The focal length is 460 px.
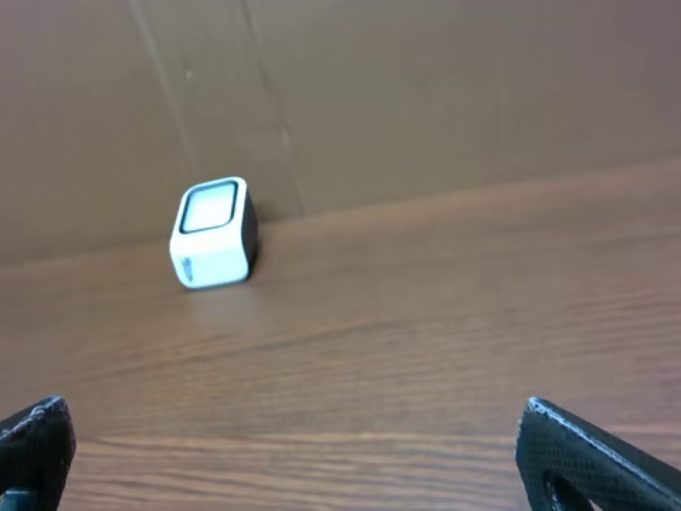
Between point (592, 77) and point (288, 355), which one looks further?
point (592, 77)

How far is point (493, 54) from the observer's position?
53.4 centimetres

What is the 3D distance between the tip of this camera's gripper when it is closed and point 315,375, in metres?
0.287

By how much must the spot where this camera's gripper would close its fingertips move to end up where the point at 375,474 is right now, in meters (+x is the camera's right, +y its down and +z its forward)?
(0.031, 0.102, 0.194)

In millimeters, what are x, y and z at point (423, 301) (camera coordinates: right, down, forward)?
(74, 42, 430)

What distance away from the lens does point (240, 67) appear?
571mm

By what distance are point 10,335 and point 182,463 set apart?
38.3 cm

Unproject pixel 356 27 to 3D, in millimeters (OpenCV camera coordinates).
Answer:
(18, -264, 535)

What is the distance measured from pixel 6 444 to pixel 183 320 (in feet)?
1.441

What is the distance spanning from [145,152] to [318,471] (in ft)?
1.739

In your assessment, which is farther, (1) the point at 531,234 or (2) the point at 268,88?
(2) the point at 268,88

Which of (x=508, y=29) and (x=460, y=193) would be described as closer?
(x=508, y=29)

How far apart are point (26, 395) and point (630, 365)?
52.3cm

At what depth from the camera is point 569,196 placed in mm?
539

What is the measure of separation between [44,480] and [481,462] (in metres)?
0.260

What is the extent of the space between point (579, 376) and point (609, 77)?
37.3 cm

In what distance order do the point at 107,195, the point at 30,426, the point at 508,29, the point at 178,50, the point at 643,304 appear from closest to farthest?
the point at 30,426 → the point at 643,304 → the point at 508,29 → the point at 178,50 → the point at 107,195

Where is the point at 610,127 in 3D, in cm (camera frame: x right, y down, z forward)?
(30.8, -14.8, 56.0)

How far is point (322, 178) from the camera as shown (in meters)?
0.634

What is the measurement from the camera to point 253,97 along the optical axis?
0.590 m

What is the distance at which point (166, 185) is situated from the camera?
2.200 ft

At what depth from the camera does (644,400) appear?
0.299m

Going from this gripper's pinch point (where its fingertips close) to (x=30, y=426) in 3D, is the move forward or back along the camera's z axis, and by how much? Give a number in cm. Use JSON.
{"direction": "back", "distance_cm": 1.9}

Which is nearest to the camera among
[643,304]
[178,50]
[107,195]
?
[643,304]

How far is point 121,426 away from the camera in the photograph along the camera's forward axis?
0.368 m

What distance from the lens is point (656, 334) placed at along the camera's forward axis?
0.343m

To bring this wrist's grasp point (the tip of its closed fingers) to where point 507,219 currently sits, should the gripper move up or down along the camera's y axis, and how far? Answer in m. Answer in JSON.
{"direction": "up", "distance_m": 0.074}
